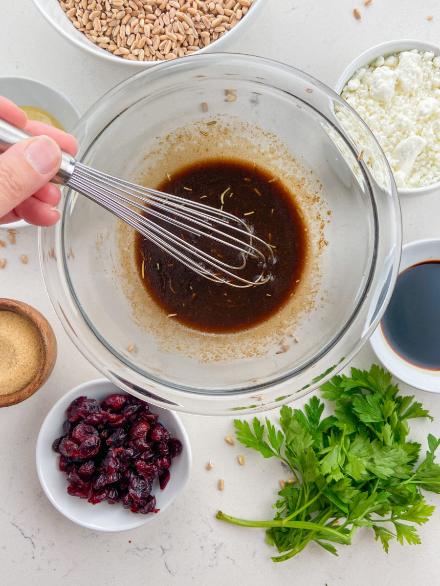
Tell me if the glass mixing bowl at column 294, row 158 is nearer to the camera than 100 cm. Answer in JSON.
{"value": true}
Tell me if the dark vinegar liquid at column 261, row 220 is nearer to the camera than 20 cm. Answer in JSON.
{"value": false}
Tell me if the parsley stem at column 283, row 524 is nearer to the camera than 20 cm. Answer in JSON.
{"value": false}
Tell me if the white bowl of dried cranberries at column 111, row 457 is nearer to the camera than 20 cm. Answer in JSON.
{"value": false}
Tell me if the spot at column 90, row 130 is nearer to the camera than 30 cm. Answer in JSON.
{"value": false}
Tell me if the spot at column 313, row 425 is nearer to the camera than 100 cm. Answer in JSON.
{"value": true}
